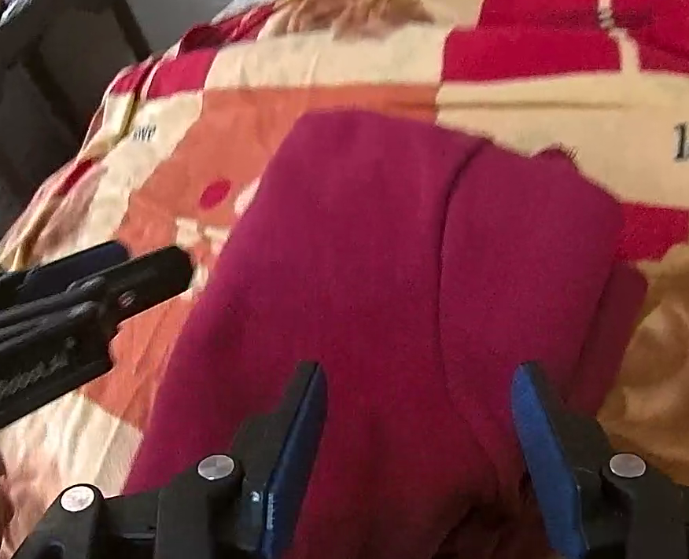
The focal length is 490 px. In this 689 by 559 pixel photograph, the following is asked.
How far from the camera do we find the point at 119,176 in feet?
1.43

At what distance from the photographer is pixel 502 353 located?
15.7 centimetres

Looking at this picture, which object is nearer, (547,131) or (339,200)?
(339,200)

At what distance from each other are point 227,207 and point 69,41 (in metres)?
2.05

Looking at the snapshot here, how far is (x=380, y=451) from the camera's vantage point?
0.507ft

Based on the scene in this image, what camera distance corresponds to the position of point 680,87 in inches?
9.02

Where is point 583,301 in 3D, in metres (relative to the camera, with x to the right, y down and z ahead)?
(0.084, 0.009, 0.157)

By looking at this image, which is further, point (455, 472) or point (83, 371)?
point (455, 472)

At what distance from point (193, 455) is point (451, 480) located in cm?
11.0

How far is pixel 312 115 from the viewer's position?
11.45 inches

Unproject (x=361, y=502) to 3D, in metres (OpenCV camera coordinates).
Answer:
(0.004, 0.072, 0.146)

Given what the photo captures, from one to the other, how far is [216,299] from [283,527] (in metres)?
0.16

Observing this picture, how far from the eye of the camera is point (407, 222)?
20.4 cm

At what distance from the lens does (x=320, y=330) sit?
0.19m

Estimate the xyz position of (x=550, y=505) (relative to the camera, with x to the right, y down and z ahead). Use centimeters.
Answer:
(3.7, 4.4, 7.9)

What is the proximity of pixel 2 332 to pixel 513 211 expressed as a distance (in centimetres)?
18.3

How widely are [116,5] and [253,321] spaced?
1.92 meters

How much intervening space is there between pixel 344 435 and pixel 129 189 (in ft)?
1.17

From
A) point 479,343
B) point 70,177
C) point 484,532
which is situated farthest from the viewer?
point 70,177

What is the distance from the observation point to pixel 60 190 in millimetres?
494

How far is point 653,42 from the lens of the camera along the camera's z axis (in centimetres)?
25.9

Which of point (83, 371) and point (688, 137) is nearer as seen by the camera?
point (83, 371)

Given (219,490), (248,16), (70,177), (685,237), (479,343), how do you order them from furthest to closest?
(248,16)
(70,177)
(685,237)
(479,343)
(219,490)
